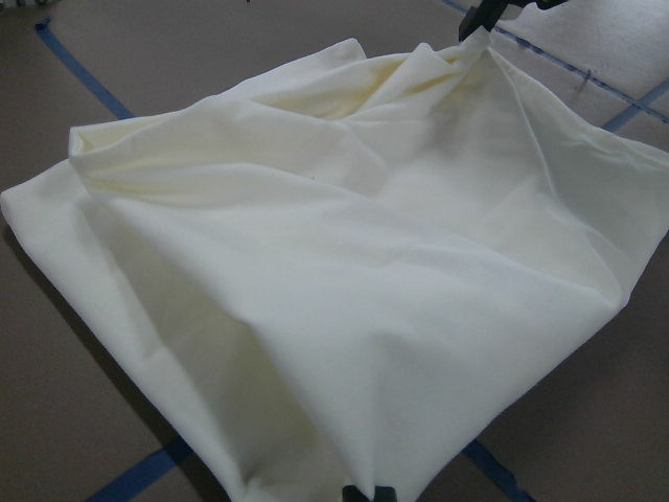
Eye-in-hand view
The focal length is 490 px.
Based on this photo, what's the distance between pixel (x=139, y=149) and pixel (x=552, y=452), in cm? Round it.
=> ~25cm
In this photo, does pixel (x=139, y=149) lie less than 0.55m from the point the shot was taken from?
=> Yes
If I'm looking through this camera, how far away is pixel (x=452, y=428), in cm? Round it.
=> ~18cm
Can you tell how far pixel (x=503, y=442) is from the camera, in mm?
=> ~214mm
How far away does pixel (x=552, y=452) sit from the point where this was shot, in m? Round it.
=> ~0.21m
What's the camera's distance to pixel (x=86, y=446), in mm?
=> ~186mm
